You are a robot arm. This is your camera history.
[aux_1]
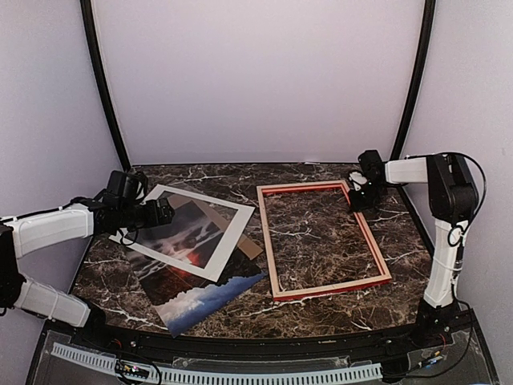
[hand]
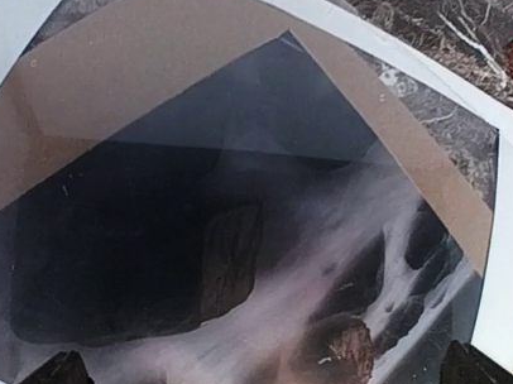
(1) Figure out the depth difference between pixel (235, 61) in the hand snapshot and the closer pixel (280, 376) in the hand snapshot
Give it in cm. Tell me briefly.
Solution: Pixel (235, 61) in the hand snapshot is farther by 3.7 cm.
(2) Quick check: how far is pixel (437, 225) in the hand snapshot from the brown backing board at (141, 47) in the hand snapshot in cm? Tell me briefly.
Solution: My estimate is 20.3 cm.
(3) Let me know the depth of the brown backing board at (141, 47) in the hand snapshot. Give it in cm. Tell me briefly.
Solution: It's 22.7 cm away.
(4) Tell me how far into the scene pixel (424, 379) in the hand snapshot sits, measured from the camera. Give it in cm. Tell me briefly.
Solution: 22.1 cm from the camera.
